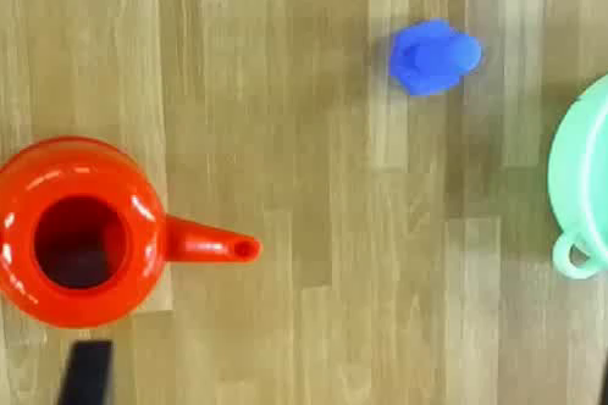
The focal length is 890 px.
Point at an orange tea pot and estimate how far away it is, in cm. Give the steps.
Location: (73, 232)
Opposite edges: (41, 320), (127, 156)
Size in pixels = sqrt((127 - 41)^2 + (320 - 156)^2) = 185 px
True size: about 10.3 cm
Depth = focal length * true size / size in pixels = 890 * 10.3 / 185 = 49.6 cm
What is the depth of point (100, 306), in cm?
49.3
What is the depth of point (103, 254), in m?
0.515
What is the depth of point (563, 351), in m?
0.645
